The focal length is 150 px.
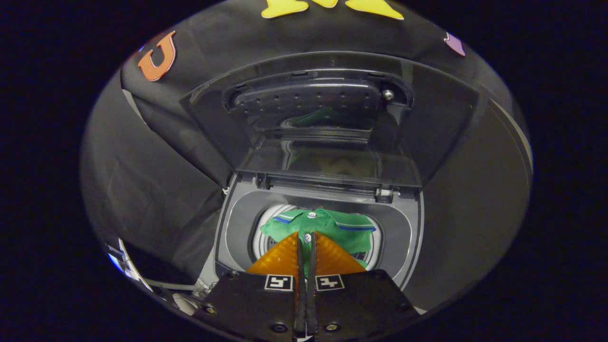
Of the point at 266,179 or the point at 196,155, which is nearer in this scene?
the point at 266,179

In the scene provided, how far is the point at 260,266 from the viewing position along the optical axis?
0.080 metres

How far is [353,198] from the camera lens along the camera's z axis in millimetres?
202

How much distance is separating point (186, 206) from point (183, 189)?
13.6 cm

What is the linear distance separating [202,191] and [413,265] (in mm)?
1161

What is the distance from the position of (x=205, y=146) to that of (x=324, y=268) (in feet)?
3.001

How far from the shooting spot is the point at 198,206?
33.13 inches

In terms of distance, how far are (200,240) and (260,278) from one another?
1.171 m

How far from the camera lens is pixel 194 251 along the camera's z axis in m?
0.688

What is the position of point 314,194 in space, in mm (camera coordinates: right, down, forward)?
(9, 35, 216)

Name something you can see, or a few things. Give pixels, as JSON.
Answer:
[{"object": "green shirt", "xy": [342, 228]}, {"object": "open washing machine", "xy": [408, 237]}]

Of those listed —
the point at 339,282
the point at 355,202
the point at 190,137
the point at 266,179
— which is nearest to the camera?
the point at 339,282

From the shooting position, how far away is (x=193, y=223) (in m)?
0.779

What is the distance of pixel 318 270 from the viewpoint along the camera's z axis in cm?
7.8

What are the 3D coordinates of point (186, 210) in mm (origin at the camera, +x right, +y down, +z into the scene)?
(-803, 286, 738)

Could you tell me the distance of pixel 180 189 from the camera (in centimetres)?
68.8

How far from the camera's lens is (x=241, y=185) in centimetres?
24.8

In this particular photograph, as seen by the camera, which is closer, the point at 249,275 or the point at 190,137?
the point at 249,275
